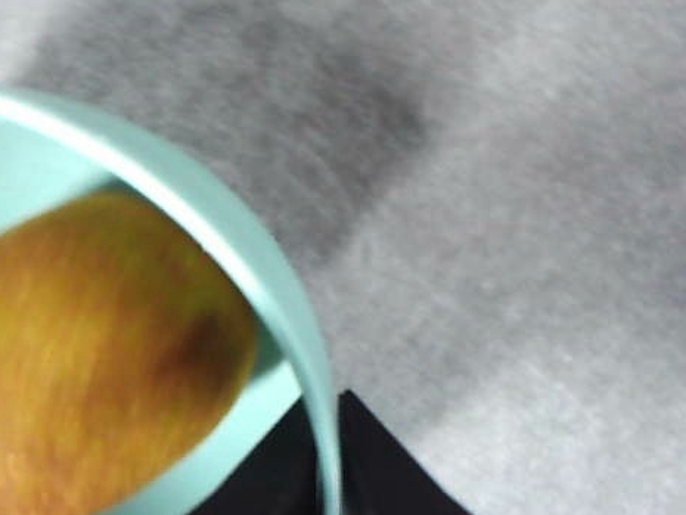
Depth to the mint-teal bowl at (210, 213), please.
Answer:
9.2 centimetres
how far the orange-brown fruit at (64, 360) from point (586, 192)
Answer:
9.7 centimetres
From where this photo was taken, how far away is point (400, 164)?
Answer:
13.2 centimetres
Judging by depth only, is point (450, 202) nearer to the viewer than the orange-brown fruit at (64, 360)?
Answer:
no
